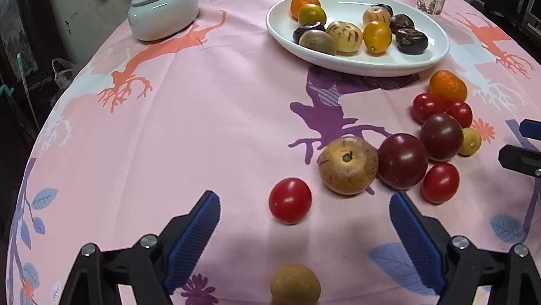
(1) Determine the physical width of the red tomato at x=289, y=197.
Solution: Approximately 3 centimetres.
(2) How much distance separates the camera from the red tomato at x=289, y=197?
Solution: Around 14 centimetres.
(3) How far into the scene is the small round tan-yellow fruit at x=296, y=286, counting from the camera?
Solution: 11 centimetres or so.
